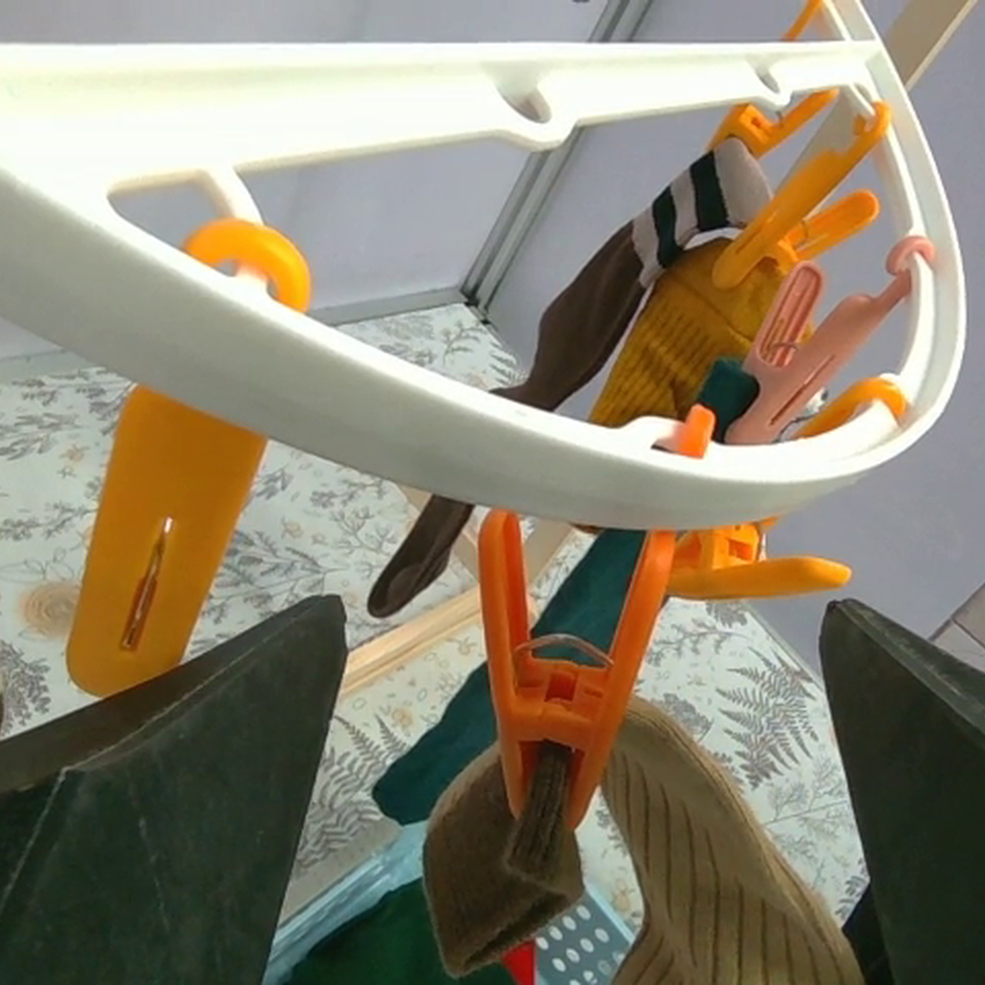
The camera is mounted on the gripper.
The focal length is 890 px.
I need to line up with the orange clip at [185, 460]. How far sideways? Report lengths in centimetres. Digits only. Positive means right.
-4.2
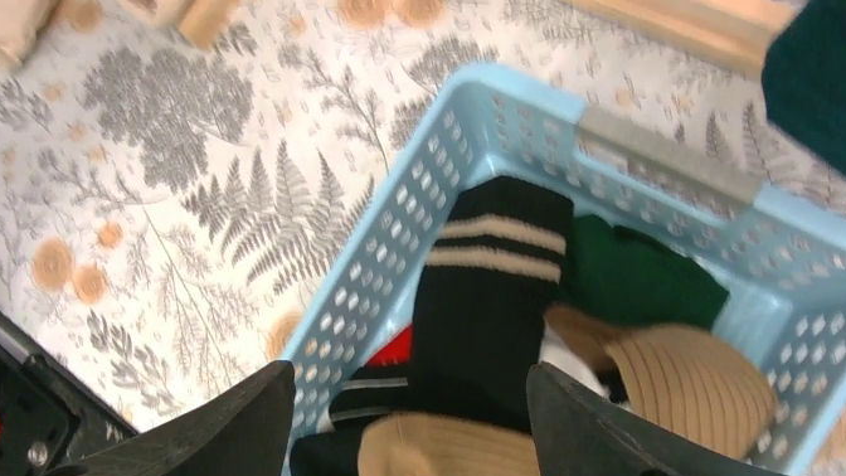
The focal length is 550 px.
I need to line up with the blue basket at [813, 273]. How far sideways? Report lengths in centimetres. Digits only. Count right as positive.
17.7
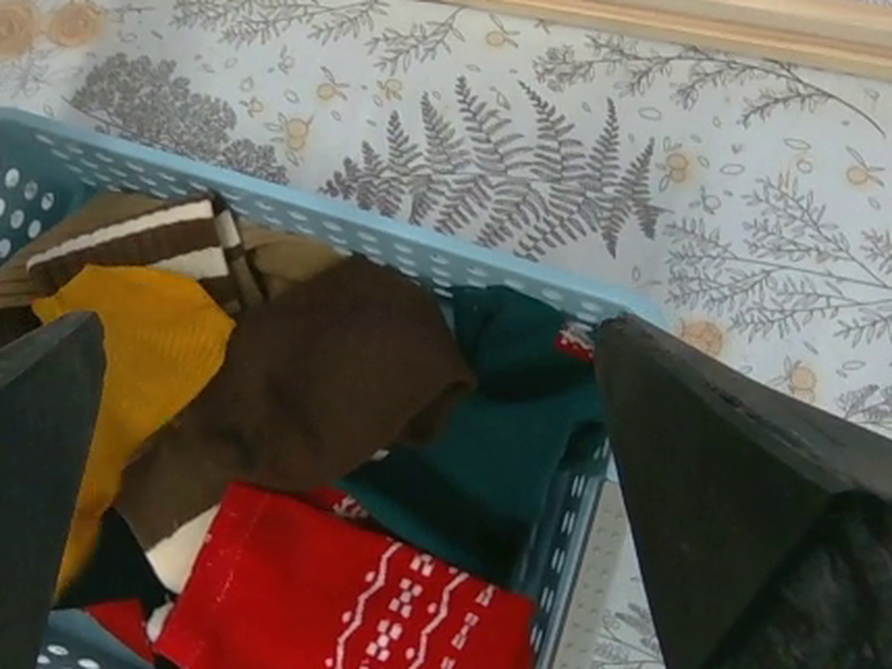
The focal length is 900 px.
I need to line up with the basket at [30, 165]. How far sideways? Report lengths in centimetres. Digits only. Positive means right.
-14.5
